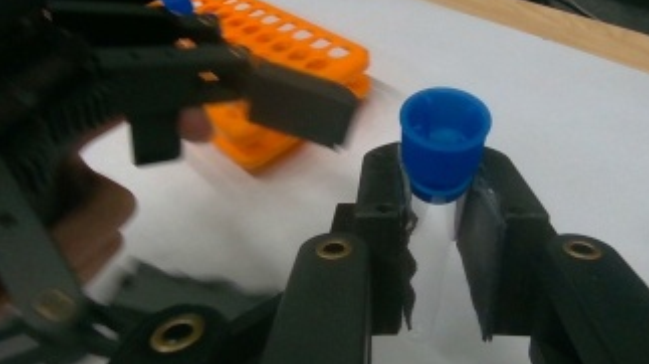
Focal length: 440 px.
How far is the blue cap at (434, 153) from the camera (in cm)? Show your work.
Real span ≈ 1.9 cm
Edges: (422, 197), (454, 89)
Apparent span = √((454 − 422)² + (197 − 89)²) = 113 px
Depth = focal length × real span / apparent span = 440 × 1.9 / 113 = 7.4 cm
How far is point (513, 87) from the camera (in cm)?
36.0
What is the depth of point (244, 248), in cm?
26.9
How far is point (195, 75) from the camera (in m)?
0.151
